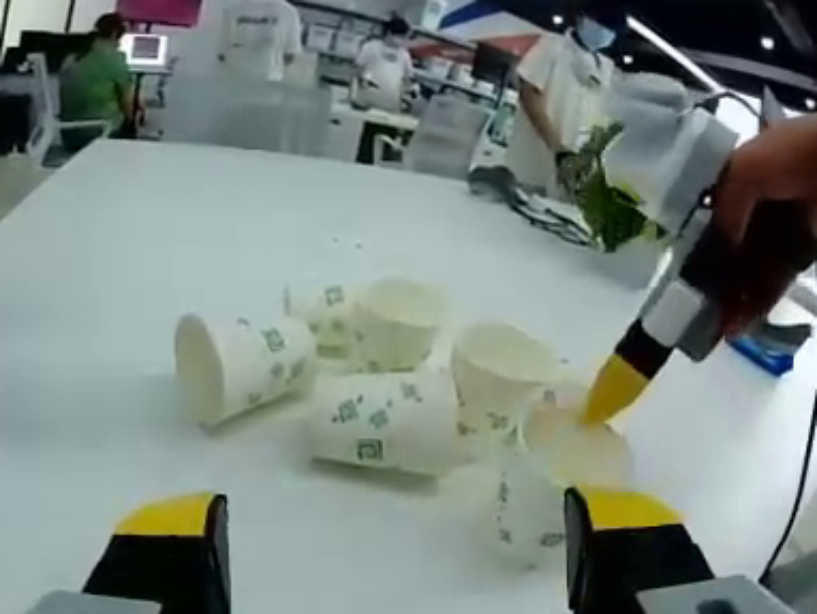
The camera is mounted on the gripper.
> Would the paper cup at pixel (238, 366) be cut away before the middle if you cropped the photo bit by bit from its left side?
yes
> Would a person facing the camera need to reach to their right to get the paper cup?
yes
